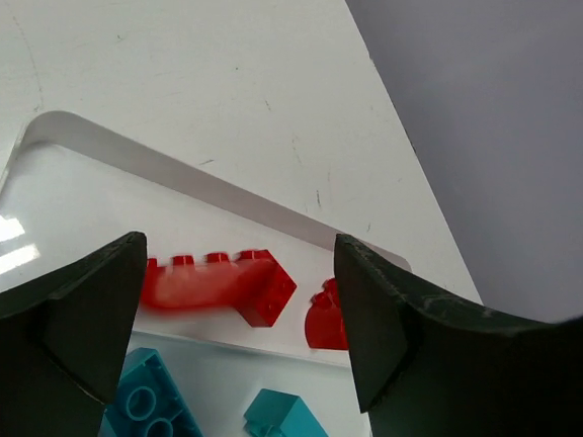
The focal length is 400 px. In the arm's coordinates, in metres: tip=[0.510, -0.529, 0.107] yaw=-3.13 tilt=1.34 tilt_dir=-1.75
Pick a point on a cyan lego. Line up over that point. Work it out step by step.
Cyan lego: at (276, 414)
Spot straight below the gripper: (169, 267)
Error right in the picture ≈ 0.067 m
Error up in the picture ≈ -0.068 m
Picture right, in the arm's axes = (cos(yaw), sin(yaw)) = (cos(-3.13), sin(-3.13)) = (-1.000, -0.012)
Picture up, in the arm's axes = (-sin(yaw), cos(yaw)) = (0.012, -1.000)
Move = error right · picture right + error up · picture up = 0.067 · (-1.000, -0.012) + (-0.068) · (0.012, -1.000) = (-0.068, 0.067) m
Goal = tip + move = (0.510, -0.529) + (-0.068, 0.067) = (0.442, -0.462) m
Distance to move = √((-0.068)² + 0.067²) = 0.095 m
Lined up before the move (within 0.02 m)? 0.095 ≥ 0.02, so no
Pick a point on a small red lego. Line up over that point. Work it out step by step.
Small red lego: at (324, 320)
Spot straight below the gripper: (169, 267)
Error right in the picture ≈ 0.112 m
Error up in the picture ≈ -0.017 m
Picture right, in the arm's axes = (cos(yaw), sin(yaw)) = (cos(-3.13), sin(-3.13)) = (-1.000, -0.012)
Picture up, in the arm's axes = (-sin(yaw), cos(yaw)) = (0.012, -1.000)
Move = error right · picture right + error up · picture up = 0.112 · (-1.000, -0.012) + (-0.017) · (0.012, -1.000) = (-0.112, 0.016) m
Goal = tip + move = (0.510, -0.529) + (-0.112, 0.016) = (0.398, -0.513) m
Distance to move = √((-0.112)² + 0.016²) = 0.113 m
Lined up before the move (within 0.02 m)? 0.113 ≥ 0.02, so no
